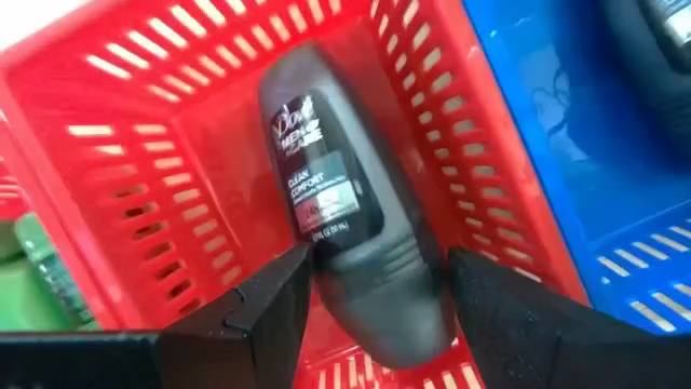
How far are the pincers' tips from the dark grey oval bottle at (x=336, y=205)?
I'd put it at 0.023 m.
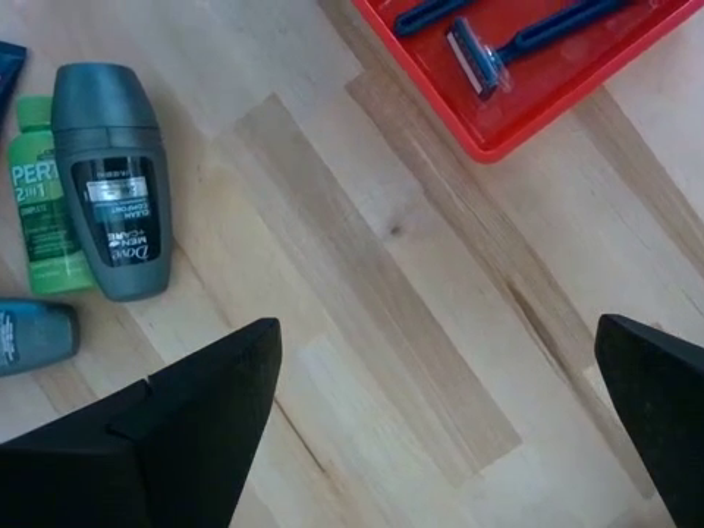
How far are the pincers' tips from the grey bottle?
I'd put it at 0.187 m.
